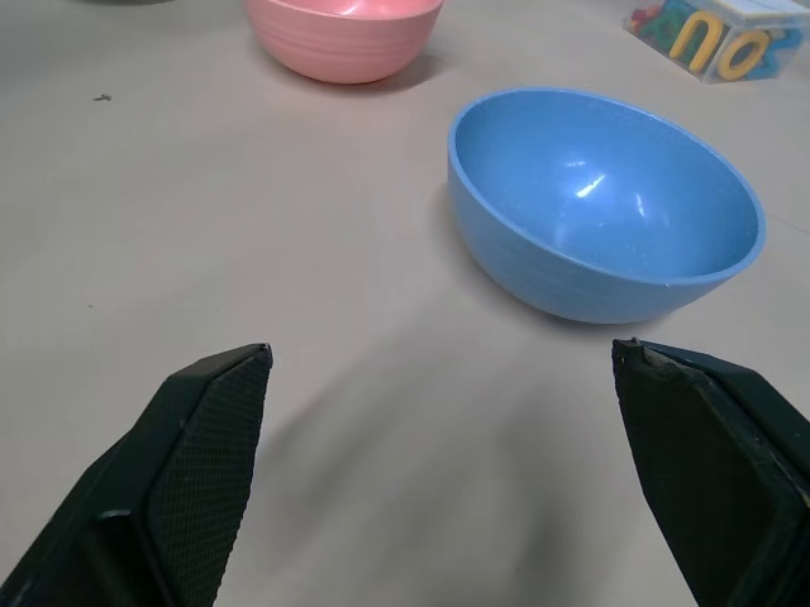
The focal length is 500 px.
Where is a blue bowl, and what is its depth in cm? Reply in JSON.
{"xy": [605, 204], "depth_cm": 25.3}
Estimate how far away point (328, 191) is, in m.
0.252
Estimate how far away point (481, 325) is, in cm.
20.7
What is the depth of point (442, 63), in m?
0.367
